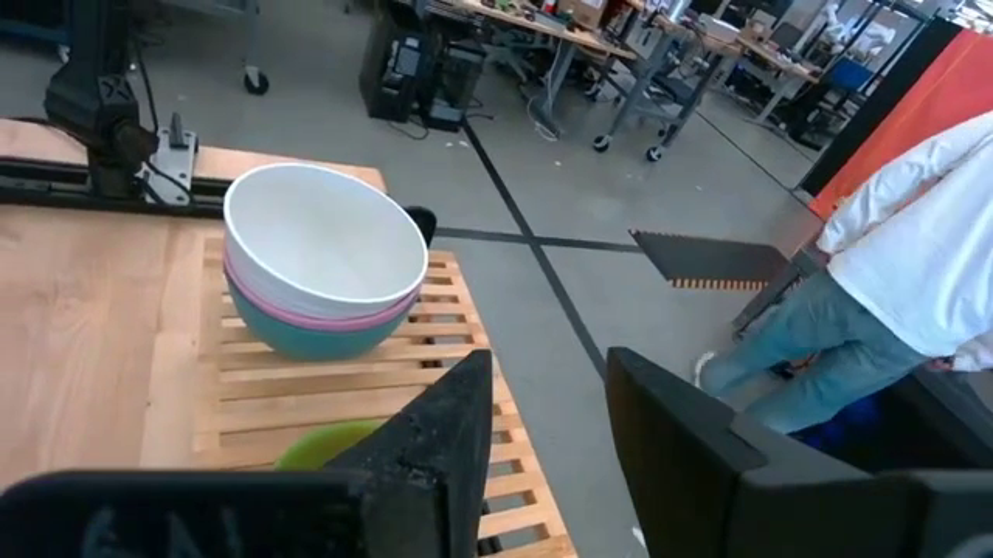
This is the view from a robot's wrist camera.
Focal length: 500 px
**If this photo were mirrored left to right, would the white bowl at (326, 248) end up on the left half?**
no

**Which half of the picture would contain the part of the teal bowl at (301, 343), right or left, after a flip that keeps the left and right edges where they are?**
left

